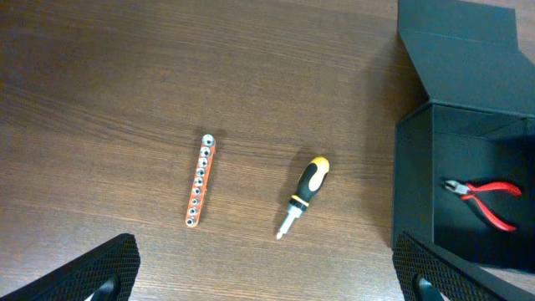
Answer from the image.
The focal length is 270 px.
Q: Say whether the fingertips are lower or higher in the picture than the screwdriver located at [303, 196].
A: lower
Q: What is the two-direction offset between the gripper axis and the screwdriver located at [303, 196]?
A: right 0.044 m, then down 0.132 m
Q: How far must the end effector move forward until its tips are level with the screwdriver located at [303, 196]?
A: 0.214 m
